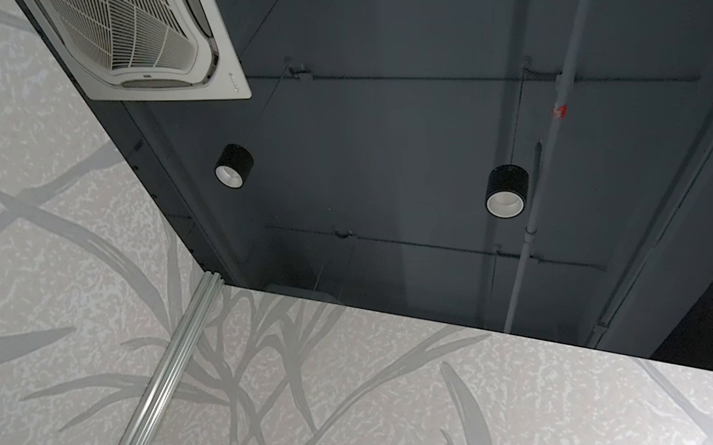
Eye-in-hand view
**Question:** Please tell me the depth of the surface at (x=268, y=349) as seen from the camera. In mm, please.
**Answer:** about 784 mm

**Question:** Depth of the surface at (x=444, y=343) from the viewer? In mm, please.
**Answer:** about 736 mm

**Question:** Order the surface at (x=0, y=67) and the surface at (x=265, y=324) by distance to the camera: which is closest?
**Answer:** the surface at (x=0, y=67)

